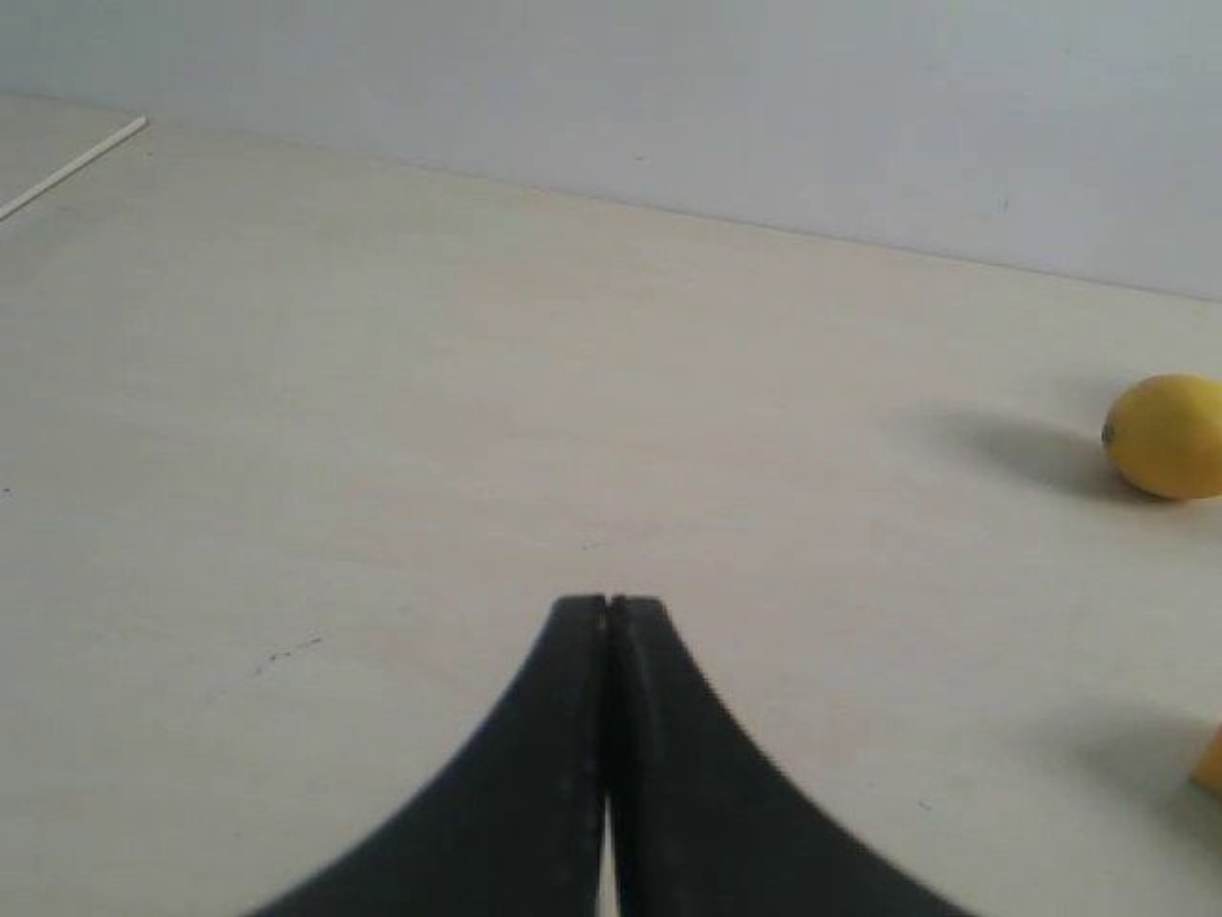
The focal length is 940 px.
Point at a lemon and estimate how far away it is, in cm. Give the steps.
Position in the image: (1165, 425)
Opposite edges: (1161, 375), (1161, 495)
Apparent span = 495 - 375 = 120 px
Real span ~ 5.7 cm
Distance from the camera = focal length * real span / apparent span = 940 * 5.7 / 120 = 44.6 cm
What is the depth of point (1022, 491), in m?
0.453
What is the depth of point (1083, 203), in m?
0.642
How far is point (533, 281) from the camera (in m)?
0.557
